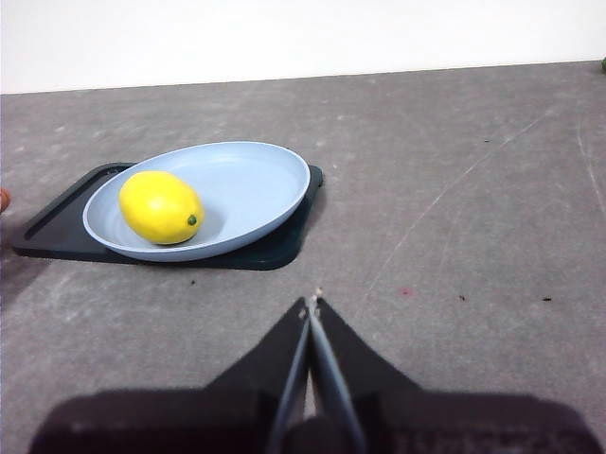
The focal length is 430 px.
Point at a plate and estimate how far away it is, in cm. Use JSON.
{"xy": [251, 184], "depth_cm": 42.4}
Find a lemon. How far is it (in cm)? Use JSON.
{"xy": [161, 207], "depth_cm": 32.8}
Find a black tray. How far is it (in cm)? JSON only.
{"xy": [55, 234], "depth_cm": 39.9}
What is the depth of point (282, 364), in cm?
8.9
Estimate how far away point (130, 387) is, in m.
0.257
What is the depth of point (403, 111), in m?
0.575
